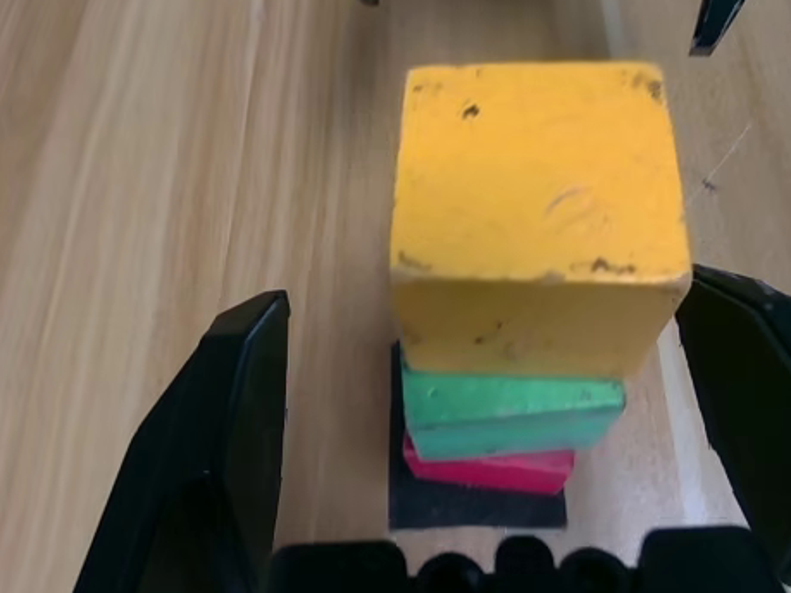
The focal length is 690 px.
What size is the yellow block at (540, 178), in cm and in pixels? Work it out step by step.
Physical span ≈ 5.2 cm
Edge pixels: (540, 64), (540, 374)
Span in the image = 374 - 64 = 310 px
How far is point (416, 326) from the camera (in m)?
0.110
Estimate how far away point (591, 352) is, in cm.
11.2
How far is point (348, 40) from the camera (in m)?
0.268
